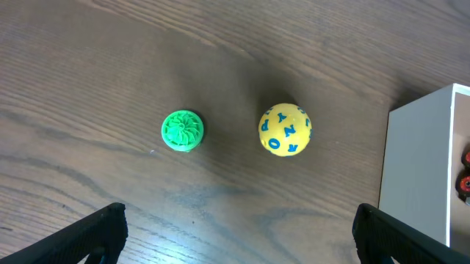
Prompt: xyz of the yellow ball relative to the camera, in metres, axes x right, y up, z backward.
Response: (0.053, 0.004, -0.267)

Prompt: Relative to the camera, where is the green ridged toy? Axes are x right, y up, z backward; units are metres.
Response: (-0.065, 0.008, -0.293)

